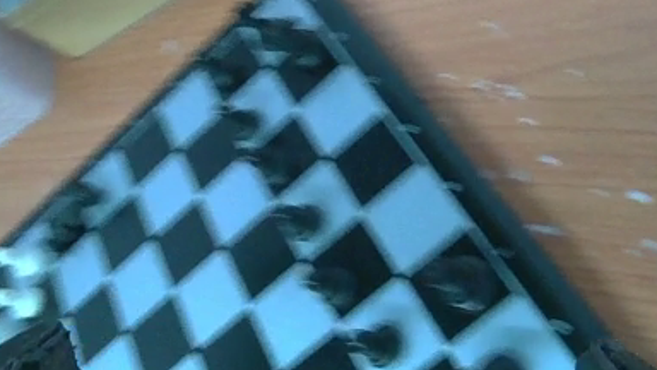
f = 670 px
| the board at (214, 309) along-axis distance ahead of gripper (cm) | 15.2 |
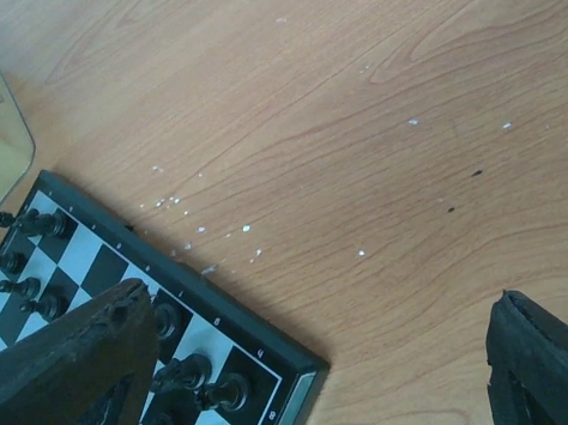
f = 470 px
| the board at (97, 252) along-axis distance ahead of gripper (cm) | 16.9 |
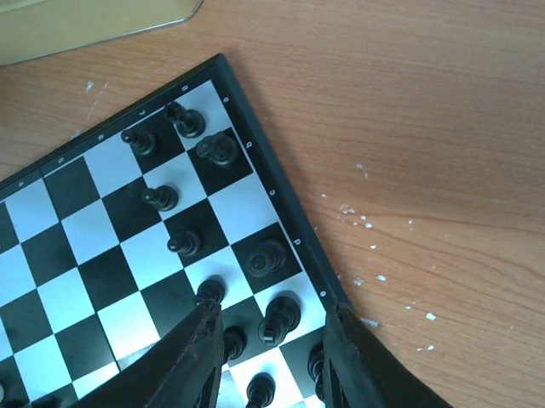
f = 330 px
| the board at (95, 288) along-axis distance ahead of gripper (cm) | 8.6 |
